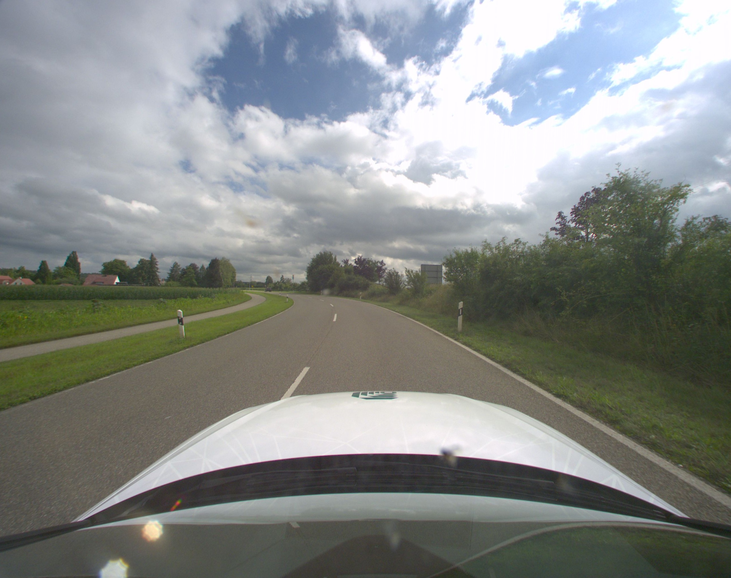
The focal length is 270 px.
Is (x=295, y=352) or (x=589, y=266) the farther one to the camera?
(x=589, y=266)

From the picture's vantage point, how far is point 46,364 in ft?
21.5

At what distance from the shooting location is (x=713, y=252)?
5199mm

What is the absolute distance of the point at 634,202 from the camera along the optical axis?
6.89 m

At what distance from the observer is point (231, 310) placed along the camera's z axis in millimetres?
23457

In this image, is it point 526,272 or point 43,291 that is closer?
point 526,272

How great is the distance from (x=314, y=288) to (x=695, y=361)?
78.4 m

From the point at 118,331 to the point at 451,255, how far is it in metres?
17.4

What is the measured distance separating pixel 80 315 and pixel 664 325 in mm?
21892

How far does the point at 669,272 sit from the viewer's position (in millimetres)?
6595

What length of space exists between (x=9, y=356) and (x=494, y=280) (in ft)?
51.2

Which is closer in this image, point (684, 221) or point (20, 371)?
point (20, 371)

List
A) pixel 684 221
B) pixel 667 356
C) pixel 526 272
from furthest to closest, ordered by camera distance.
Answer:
pixel 526 272 → pixel 684 221 → pixel 667 356

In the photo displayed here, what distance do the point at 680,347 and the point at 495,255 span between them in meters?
8.56

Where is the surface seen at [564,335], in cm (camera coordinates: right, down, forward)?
(476, 115, 670)

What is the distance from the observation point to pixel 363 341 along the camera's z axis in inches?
319

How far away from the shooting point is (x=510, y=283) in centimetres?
1054

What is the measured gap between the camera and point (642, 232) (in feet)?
22.6

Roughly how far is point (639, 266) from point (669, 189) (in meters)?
1.81

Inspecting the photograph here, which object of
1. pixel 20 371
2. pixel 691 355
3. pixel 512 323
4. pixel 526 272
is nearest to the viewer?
pixel 691 355

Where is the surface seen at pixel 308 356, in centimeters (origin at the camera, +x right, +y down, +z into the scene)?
(-147, 161, 650)

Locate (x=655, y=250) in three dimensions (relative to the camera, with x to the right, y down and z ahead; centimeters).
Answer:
(717, -92, 689)

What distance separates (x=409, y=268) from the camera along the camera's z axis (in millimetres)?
25843
